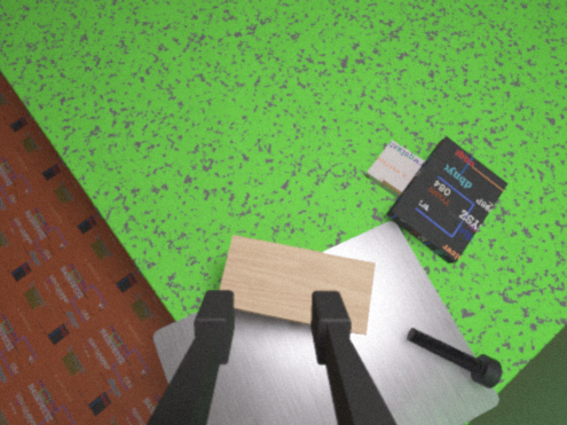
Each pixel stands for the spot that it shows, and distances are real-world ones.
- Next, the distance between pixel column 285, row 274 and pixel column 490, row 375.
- 0.297 m
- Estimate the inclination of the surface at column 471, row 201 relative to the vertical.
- 81 degrees
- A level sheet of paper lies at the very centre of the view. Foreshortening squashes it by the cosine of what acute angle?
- 18 degrees
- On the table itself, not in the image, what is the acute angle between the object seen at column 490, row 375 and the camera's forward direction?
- 64 degrees
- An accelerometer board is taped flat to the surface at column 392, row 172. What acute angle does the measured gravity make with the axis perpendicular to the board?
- 0 degrees
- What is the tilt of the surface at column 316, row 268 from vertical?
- 90 degrees
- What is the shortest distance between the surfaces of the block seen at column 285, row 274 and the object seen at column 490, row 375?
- 0.081 m
